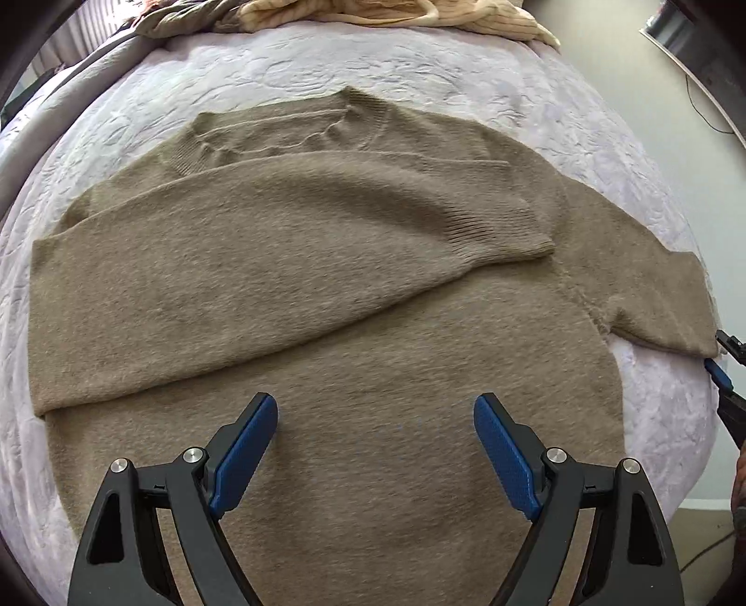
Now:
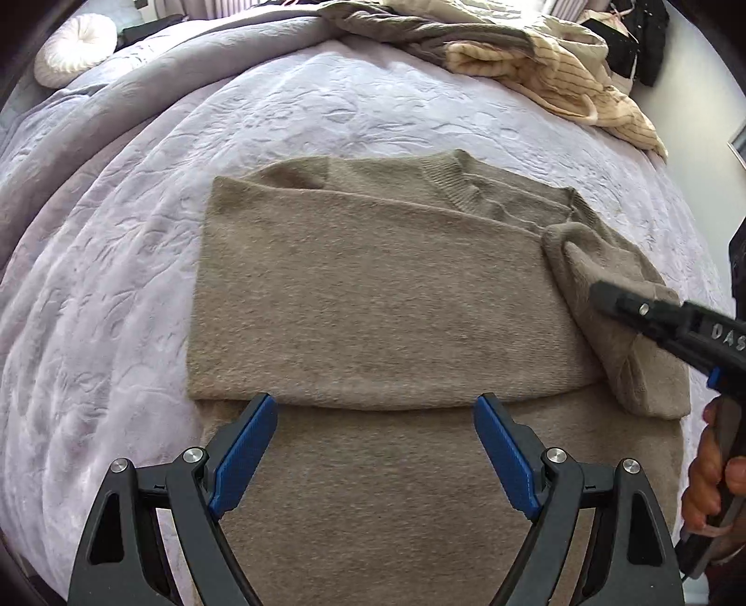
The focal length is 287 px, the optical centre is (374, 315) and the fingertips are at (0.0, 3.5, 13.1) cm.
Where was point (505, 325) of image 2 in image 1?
[207, 281]
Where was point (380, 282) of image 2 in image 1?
[109, 283]
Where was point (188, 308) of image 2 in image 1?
[27, 353]
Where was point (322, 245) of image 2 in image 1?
[81, 269]
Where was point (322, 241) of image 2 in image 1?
[81, 265]
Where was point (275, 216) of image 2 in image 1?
[61, 257]
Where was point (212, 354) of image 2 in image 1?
[36, 381]
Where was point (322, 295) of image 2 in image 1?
[79, 311]
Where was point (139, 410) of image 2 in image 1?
[29, 438]
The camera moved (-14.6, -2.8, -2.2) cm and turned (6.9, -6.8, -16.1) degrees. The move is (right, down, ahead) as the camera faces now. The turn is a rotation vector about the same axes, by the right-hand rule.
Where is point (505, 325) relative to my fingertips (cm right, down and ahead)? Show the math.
Same point in image 1: (207, 281)
Lens distortion: too large to triangulate
Estimated depth ~ 16.5 cm
Right of the camera ~ 8.1 cm
Down from the camera ~ 0.6 cm
Offset = (right, down, depth) - fingertips = (8.1, 0.6, 16.5) - (0.0, 3.5, 13.1) = (8.1, -2.9, 3.4) cm
Is that point where the fingertips would close? no
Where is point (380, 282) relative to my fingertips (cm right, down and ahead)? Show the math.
Same point in image 1: (109, 283)
Lens distortion: too large to triangulate
Estimated depth ~ 16.6 cm
Right of the camera = (x - centre x) * depth / focal length = (380 - 374) * 16.6 / 287 = 0.3 cm
Down from the camera = (y - centre y) * depth / focal length = (282 - 315) * 16.6 / 287 = -1.9 cm
Offset = (right, down, depth) - fingertips = (0.3, -1.9, 16.6) - (0.0, 3.5, 13.1) = (0.3, -5.4, 3.5) cm
Is that point where the fingertips would close? no
